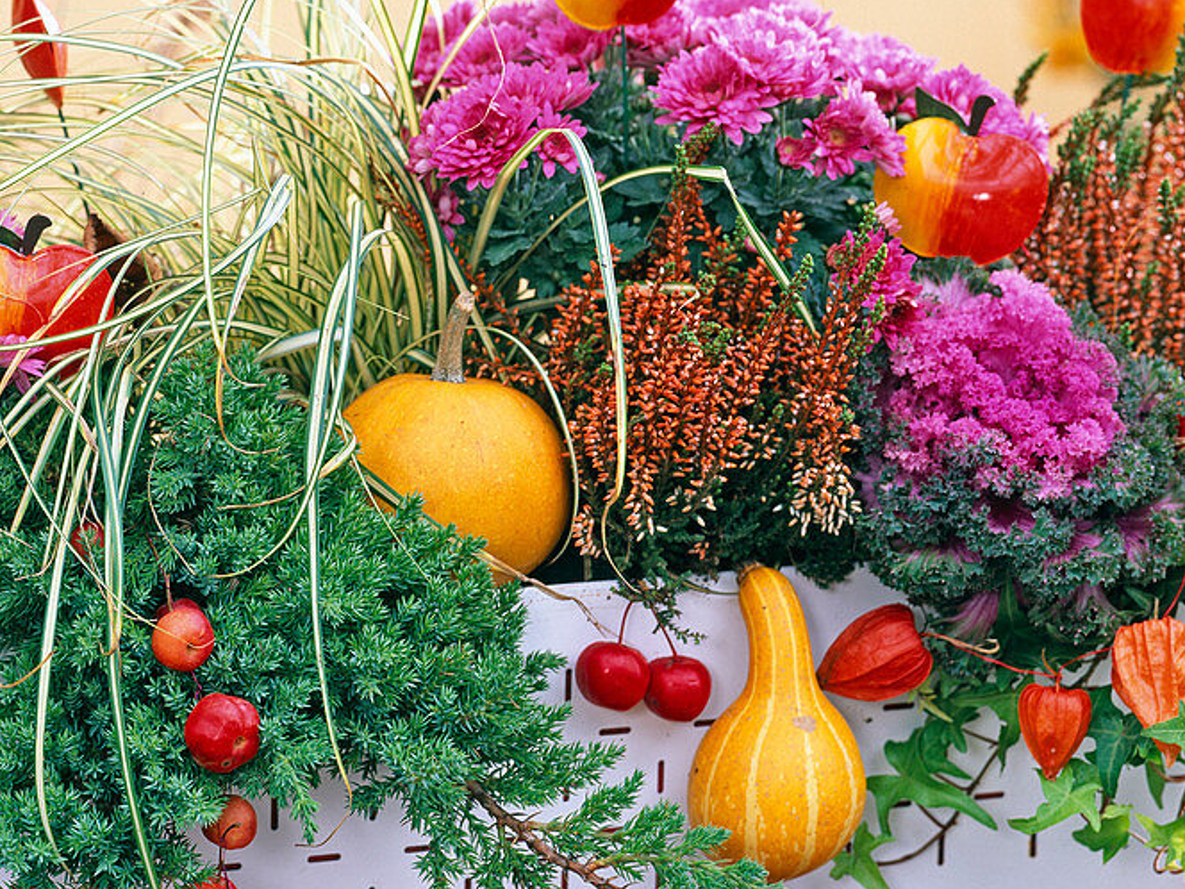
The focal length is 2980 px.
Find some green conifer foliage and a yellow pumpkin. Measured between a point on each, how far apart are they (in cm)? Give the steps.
Green conifer foliage: at (381, 722), depth ~ 138.0 cm
Yellow pumpkin: at (777, 747), depth ~ 145.8 cm
Gap in the image plane ~ 19.2 cm
Depth gap = 145.8 - 138.0 = 7.8 cm
Straight-line distance = sqrt(gap in the image plane**2 + depth gap**2) = sqrt(19.2**2 + 7.8**2) = 20.7 cm
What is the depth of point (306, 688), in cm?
136.0
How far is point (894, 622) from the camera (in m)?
1.481
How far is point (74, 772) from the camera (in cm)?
136.1
